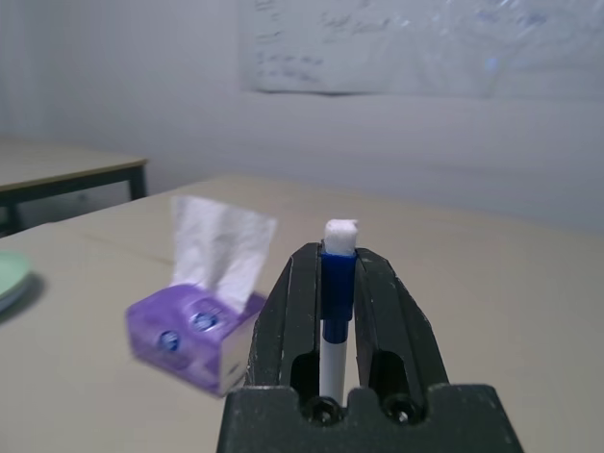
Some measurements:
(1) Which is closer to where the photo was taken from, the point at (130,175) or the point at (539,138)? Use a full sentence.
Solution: Of the two, the point at (130,175) and the point at (539,138), the one nearest the camera is the point at (539,138).
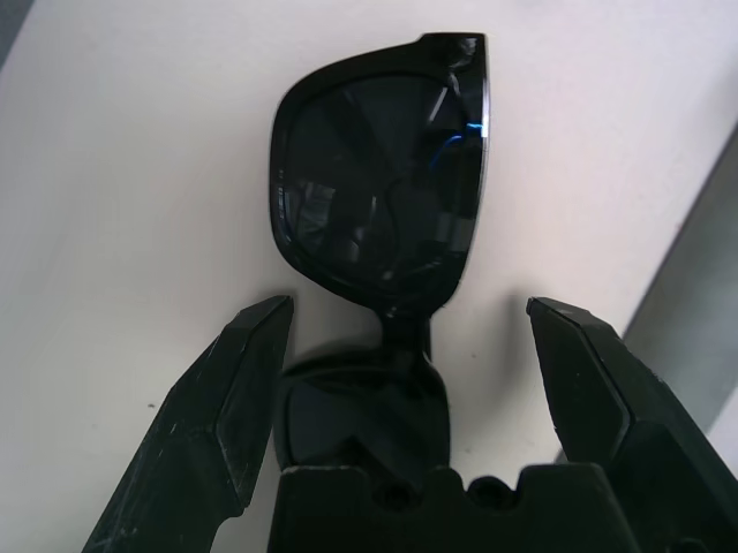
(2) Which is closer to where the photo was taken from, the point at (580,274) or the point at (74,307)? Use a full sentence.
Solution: Of the two, the point at (580,274) and the point at (74,307), the one nearest the camera is the point at (74,307).
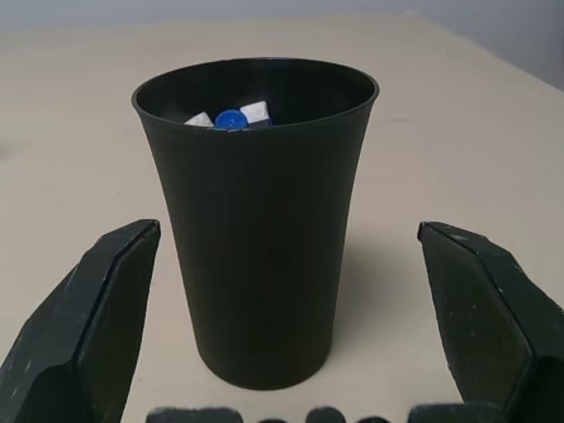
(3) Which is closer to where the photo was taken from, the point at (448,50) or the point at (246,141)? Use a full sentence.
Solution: Of the two, the point at (448,50) and the point at (246,141), the one nearest the camera is the point at (246,141).
